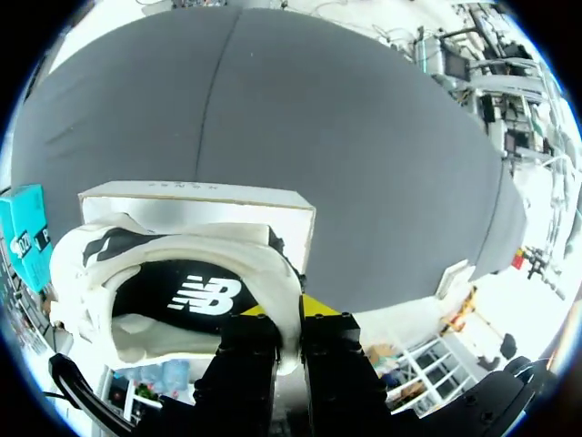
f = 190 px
The camera sees pixel [385, 329] at a depth of 196.0 centimeters.
Measured from the camera, pixel [321, 240] is 37.5 centimeters away.
From pixel [183, 183] to pixel [429, 351] it is 476.3 centimeters.
Comparing how far pixel [413, 335] and pixel [183, 183] are from the camera, the farther is pixel [413, 335].
From the camera, pixel [429, 351] is more distant than pixel [198, 99] by 233.4 centimeters.
In the real scene, pixel [198, 99] and pixel [385, 329] are separated by 266.8 centimeters, point to point.
